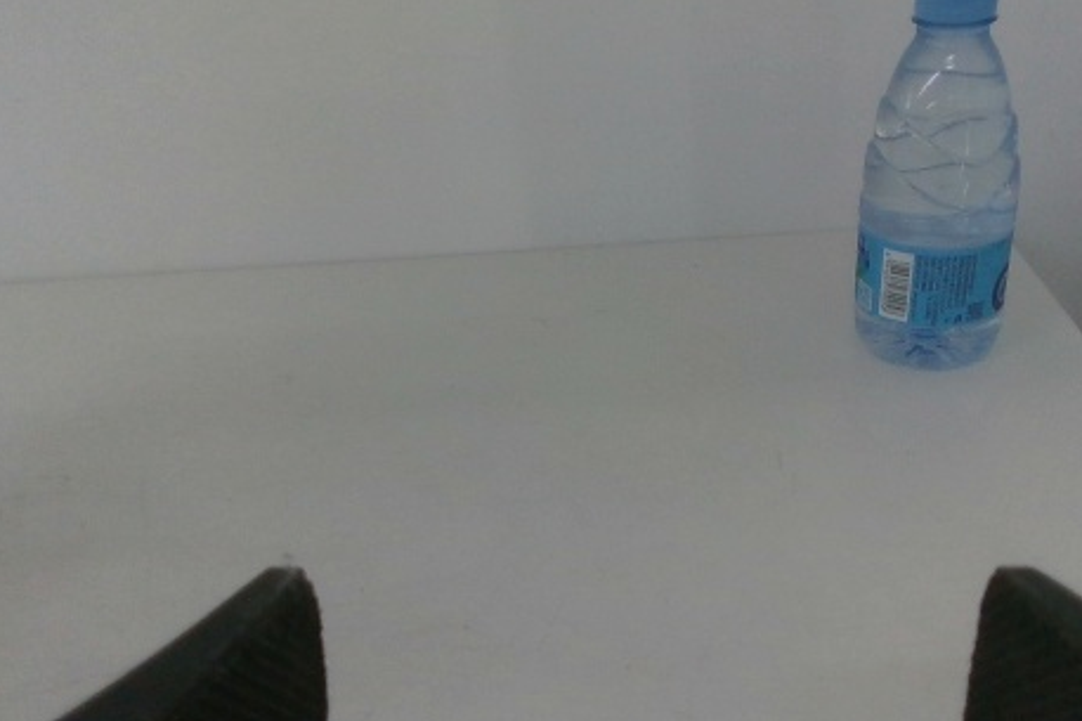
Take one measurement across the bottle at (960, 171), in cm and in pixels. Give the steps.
True size: about 6.2 cm
Edge pixels: (866, 164), (1019, 176)
Apparent size = sqrt((1019 - 866)^2 + (176 - 164)^2) = 153 px
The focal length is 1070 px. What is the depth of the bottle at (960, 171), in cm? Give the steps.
Depth = focal length * true size / apparent size = 1070 * 6.2 / 153 = 43.4 cm
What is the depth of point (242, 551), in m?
0.407
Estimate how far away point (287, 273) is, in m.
0.615
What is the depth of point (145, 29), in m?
0.578
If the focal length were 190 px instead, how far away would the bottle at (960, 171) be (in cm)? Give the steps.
Depth = focal length * true size / apparent size = 190 * 6.2 / 153 = 7.7 cm
